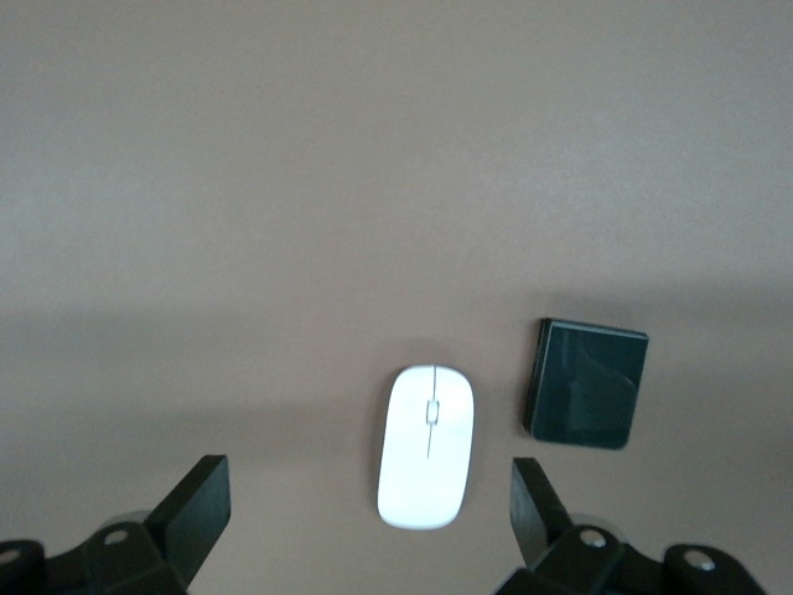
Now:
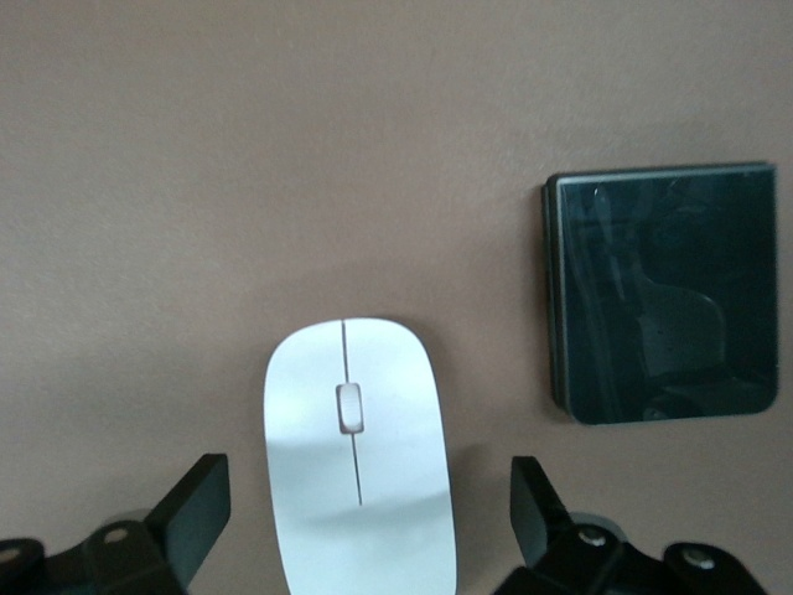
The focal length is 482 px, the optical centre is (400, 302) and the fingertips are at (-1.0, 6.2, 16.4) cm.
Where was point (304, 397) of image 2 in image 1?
[411, 401]
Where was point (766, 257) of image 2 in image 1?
[636, 380]
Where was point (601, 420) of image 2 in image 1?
[545, 440]
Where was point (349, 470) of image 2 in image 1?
[425, 441]
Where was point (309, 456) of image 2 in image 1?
[408, 431]
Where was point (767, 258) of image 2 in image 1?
[636, 380]
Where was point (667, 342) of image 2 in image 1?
[583, 411]
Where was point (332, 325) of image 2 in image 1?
[429, 367]
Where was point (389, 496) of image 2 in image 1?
[441, 457]
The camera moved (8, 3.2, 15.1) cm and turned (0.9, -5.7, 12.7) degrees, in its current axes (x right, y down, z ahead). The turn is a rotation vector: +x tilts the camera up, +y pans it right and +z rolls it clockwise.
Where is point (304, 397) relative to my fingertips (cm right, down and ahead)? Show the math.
Match in image 1: (411, 401)
Lens distortion: small
Without the rotation = (411, 401) rotated by (-0.9, 5.7, -12.7) degrees = (482, 400)
Shift in x = 482 − 304 = 178 px
Pixels from centre = 482 − 400 = 82 px
Depth = (focal length × move right − pixels from centre × move ahead) ÷ shift = (482 × 8 − 82 × 15.1) ÷ 178 = (3856 − 1238.2) ÷ 178 = 2617.8 ÷ 178 = 14.7 cm
Right of the camera = (x − centre x) × depth ÷ focal length = (304 − 400) × 14.7 ÷ 482 = -2.9 cm
Down from the camera = (y − centre y) × depth ÷ focal length = (397 − 302) × 14.7 ÷ 482 = 2.9 cm
Offset = (right, down, depth) − fingertips = (-2.9, 2.9, 14.7) − (-1.0, 6.2, 16.4) = (-1.9, -3.3, -1.7) cm
Between the fingers? no
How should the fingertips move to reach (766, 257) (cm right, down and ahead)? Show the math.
Match in image 1: (636, 380)
Lens distortion: small
Without the rotation = (636, 380) rotated by (-0.9, 5.7, -12.7) degrees = (712, 330)
Shift in y = 330 − 257 = 73 px
Pixels from centre = 330 − 302 = 28 px
Depth = (focal length × move down − pixels from centre × move ahead) ÷ shift = (482 × 3.2 − 28 × 15.1) ÷ 73 = (1542.4 − 422.8) ÷ 73 = 1119.6 ÷ 73 = 15.3 cm
Right of the camera ≈ 11.8 cm
Down from the camera ≈ -1.5 cm
Offset = (right, down, depth) − fingertips = (11.8, -1.5, 15.3) − (-1.0, 6.2, 16.4) = (12.8, -7.7, -1.1) cm
Between the fingers? no
